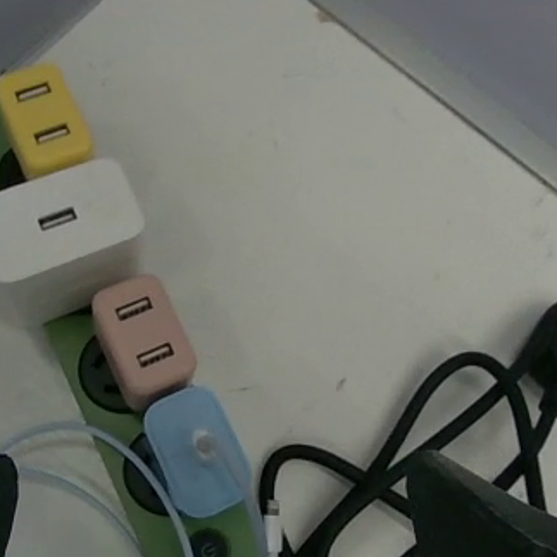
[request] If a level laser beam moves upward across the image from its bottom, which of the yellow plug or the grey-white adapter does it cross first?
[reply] The grey-white adapter.
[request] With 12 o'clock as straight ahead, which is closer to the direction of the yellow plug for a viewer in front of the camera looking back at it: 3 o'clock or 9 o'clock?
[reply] 3 o'clock.
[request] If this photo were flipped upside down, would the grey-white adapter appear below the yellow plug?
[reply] No.
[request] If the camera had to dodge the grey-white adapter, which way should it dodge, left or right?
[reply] Right.
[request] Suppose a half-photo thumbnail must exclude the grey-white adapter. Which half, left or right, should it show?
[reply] Right.
